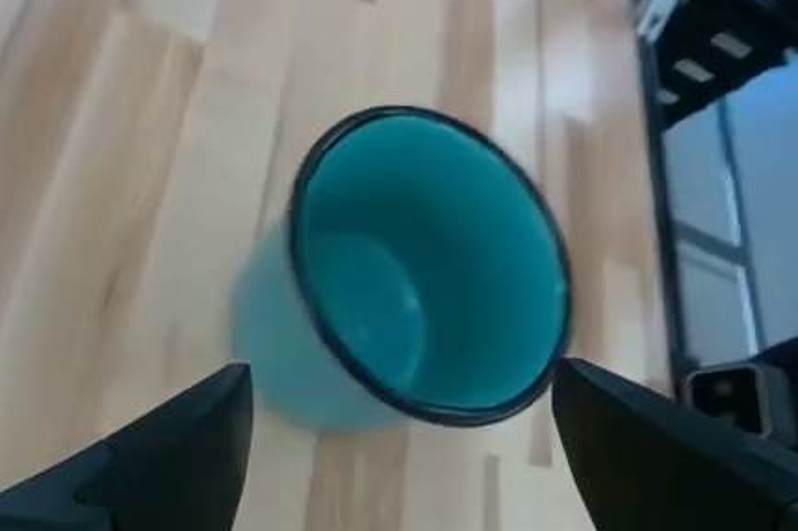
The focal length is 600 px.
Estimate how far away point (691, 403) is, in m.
0.365
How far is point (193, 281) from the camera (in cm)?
26.0
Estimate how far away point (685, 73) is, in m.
0.654
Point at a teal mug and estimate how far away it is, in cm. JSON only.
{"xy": [403, 292], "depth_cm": 29.6}
